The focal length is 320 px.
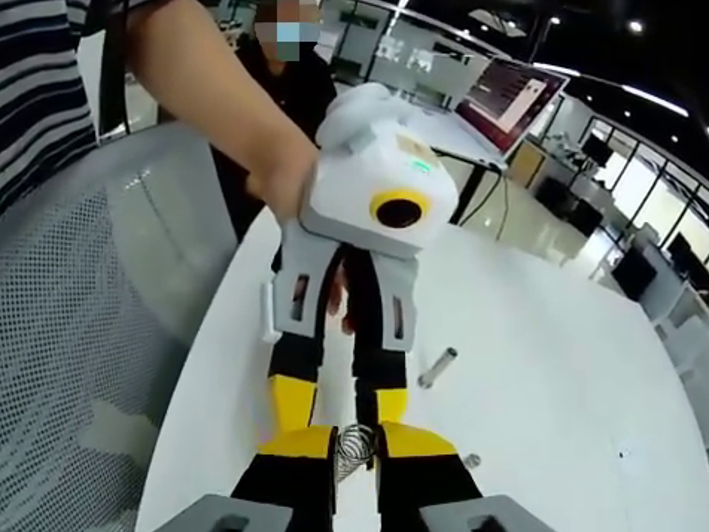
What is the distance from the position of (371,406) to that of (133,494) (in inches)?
8.95

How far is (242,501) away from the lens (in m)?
0.052

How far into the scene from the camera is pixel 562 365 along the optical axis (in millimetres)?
397

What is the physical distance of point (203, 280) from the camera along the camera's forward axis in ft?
1.078

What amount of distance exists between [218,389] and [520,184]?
5188mm

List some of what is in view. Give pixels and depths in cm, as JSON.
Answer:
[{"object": "spring", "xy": [355, 444], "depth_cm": 10.9}]

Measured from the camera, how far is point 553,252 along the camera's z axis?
9.695ft

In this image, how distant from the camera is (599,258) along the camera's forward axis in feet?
11.853

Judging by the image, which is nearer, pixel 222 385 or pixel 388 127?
pixel 388 127

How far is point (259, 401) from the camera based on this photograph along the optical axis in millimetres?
240

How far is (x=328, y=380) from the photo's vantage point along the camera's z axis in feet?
0.911

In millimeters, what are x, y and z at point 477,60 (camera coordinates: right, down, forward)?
(1988, -3366, 4037)

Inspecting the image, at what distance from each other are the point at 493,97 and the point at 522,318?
53.8 centimetres

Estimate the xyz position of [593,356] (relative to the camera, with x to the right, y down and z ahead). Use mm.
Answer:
(446, 158, 443)

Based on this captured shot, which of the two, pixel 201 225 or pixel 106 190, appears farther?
pixel 201 225

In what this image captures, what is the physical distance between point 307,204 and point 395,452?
12.1 cm

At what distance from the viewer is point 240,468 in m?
0.190

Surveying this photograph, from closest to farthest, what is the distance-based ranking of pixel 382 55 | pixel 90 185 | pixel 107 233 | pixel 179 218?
pixel 90 185
pixel 107 233
pixel 179 218
pixel 382 55
